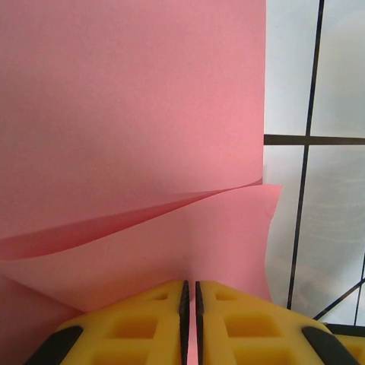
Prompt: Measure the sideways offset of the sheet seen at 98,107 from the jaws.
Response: left: 0.8 in

